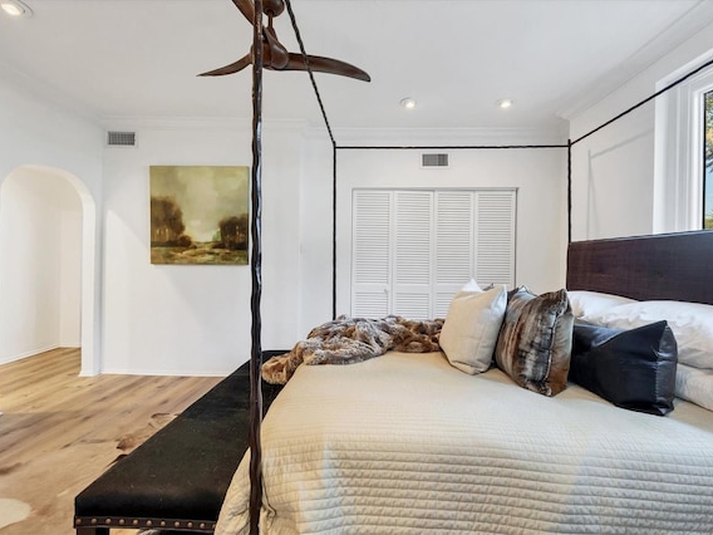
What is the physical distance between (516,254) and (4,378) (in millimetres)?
5497

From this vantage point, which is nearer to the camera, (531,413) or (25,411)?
(531,413)

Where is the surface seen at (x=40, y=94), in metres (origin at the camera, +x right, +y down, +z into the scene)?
(-2.76, -1.51, 2.97)

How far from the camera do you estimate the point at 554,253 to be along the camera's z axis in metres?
3.56

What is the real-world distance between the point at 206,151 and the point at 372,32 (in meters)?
2.27

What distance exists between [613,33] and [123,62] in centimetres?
340

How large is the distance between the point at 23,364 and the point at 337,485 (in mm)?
4826

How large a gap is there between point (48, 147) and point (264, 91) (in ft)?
6.69

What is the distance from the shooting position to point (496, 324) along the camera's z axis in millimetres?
1574

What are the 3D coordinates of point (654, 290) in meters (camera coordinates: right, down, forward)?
(1.66, 0.13, 1.77)

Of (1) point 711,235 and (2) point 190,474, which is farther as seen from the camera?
(1) point 711,235

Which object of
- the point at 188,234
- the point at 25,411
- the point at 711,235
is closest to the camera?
the point at 711,235

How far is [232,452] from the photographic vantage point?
1.22 metres

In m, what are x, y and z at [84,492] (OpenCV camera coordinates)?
(-0.87, 0.72, 1.08)

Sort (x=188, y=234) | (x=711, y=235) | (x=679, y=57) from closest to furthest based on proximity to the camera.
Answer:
(x=711, y=235) → (x=679, y=57) → (x=188, y=234)

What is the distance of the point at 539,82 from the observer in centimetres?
262

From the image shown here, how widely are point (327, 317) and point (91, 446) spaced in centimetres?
211

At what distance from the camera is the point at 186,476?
1.10m

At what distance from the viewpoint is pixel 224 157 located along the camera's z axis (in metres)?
3.56

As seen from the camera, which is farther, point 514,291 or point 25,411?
point 25,411

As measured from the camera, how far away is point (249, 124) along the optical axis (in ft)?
11.8

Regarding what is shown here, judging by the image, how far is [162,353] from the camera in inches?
142

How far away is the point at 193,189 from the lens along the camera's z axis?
3540 mm
